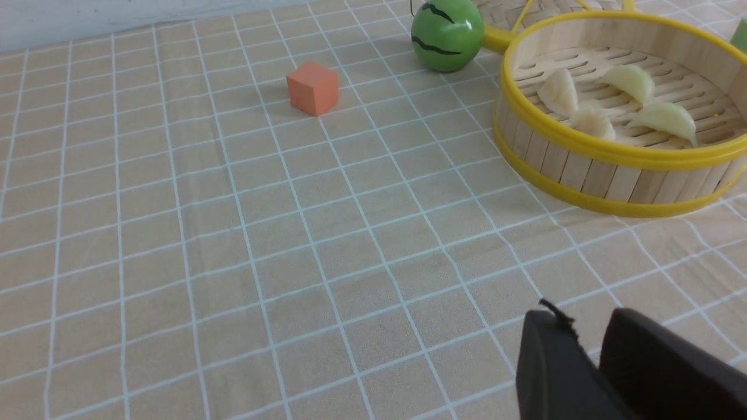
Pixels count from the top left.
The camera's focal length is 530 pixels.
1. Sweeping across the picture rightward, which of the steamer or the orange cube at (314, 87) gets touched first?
the orange cube
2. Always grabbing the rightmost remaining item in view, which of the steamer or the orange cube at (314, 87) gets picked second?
the orange cube
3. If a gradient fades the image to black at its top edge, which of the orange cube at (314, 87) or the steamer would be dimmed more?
the orange cube
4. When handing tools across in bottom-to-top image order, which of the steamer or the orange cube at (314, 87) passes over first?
the steamer
